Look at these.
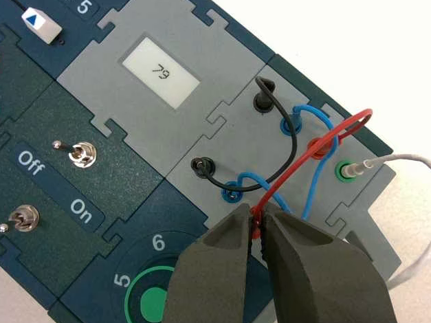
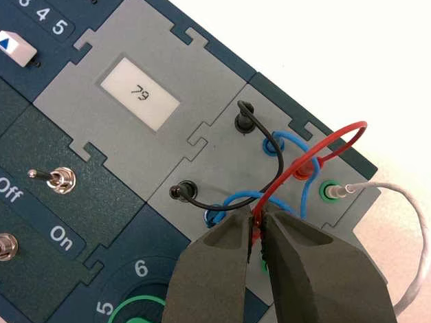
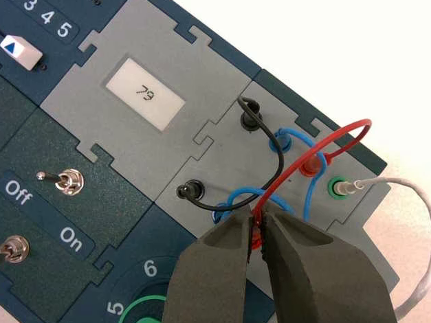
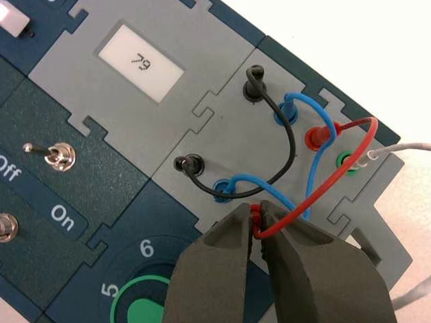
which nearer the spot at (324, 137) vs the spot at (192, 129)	the spot at (324, 137)
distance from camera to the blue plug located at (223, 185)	167 millimeters
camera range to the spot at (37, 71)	184 millimeters
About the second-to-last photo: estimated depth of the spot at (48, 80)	197 millimeters
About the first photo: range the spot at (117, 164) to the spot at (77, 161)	24 millimeters
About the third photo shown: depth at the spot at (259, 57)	188 millimeters
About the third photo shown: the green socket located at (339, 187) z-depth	162 millimeters
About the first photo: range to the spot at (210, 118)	189 millimeters
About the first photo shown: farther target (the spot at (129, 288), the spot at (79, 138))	the spot at (79, 138)
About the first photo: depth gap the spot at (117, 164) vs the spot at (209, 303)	121 millimeters
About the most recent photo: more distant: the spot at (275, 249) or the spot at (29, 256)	the spot at (29, 256)
